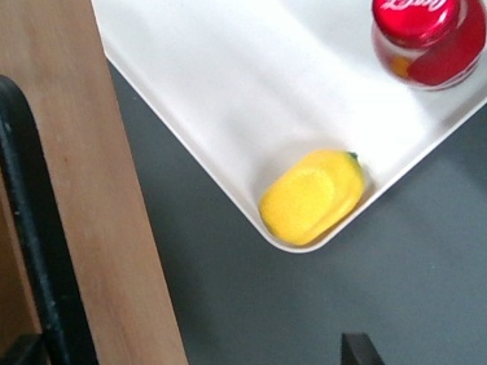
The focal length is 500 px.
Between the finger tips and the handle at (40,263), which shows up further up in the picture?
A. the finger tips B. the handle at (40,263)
B.
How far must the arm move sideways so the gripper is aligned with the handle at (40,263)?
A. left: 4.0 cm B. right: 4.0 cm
A.
